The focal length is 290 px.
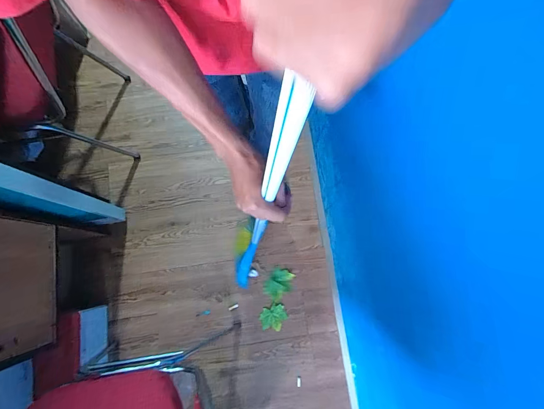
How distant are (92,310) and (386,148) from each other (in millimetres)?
1178

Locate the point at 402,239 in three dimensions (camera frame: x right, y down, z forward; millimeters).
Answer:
(309, 82, 680)

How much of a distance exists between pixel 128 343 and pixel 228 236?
57.4cm

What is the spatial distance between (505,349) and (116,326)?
124.7cm

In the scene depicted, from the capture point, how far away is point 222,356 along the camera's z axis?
3.729 ft

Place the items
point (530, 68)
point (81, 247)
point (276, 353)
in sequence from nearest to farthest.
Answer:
point (530, 68) → point (276, 353) → point (81, 247)

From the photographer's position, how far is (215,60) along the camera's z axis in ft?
1.47

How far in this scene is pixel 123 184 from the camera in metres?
1.30

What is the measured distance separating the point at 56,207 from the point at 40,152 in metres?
0.60

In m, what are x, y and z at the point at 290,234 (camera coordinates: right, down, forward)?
(0.082, 0.132, 1.254)

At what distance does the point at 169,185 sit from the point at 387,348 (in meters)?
1.05

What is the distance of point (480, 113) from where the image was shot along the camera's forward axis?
0.49 m

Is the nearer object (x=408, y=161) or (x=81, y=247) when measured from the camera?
(x=408, y=161)

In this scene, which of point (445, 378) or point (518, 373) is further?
point (445, 378)

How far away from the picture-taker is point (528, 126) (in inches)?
15.94

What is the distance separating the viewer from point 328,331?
116.2 centimetres

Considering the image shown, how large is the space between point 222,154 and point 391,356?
2.026ft

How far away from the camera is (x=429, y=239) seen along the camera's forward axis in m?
0.61

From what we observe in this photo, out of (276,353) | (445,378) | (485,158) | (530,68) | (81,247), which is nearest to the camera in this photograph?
(530,68)

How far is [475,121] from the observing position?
19.70 inches

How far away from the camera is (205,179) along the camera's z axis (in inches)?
50.86

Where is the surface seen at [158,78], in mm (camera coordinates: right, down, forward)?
(-134, -149, 339)
